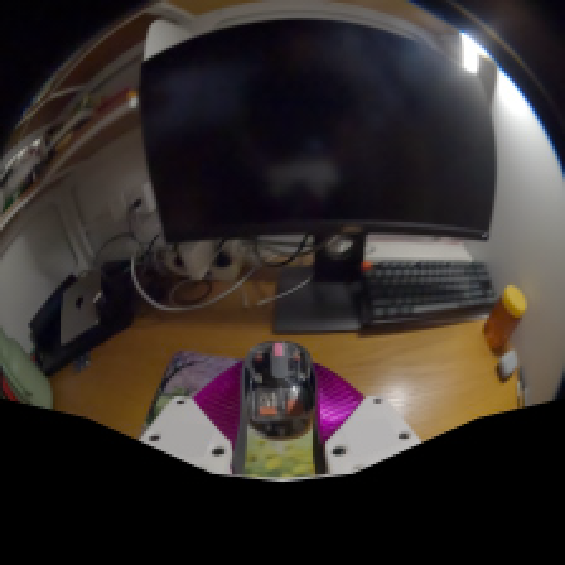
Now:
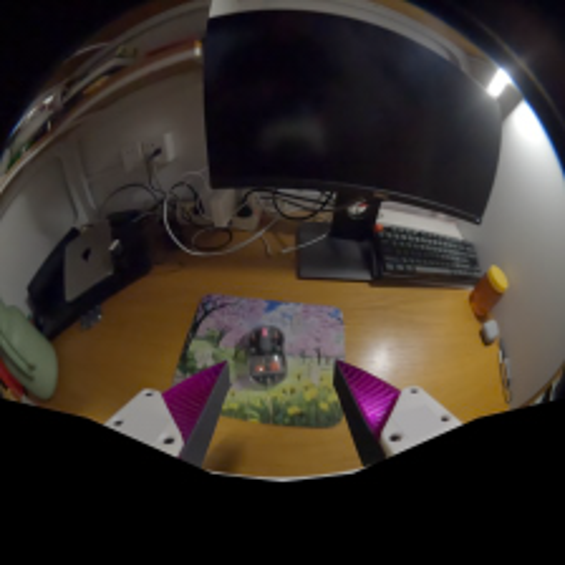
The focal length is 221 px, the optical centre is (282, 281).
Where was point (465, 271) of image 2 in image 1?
[476, 299]
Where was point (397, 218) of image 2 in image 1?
[391, 249]
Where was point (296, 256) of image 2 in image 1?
[274, 307]
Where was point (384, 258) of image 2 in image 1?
[372, 303]
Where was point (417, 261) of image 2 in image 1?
[415, 299]
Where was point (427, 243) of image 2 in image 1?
[428, 274]
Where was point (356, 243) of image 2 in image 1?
[344, 286]
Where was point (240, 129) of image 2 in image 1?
[181, 177]
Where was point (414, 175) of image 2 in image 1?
[393, 193]
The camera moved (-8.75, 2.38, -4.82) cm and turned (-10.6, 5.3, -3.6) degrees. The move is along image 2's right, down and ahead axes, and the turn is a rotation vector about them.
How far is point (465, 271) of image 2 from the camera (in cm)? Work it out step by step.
Same point in image 1: (476, 299)
Lens distortion: too large to triangulate
Estimated depth ≈ 41.1 cm
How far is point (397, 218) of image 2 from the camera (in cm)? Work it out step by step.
Same point in image 1: (391, 249)
Lens distortion: too large to triangulate
Estimated depth ≈ 52.0 cm
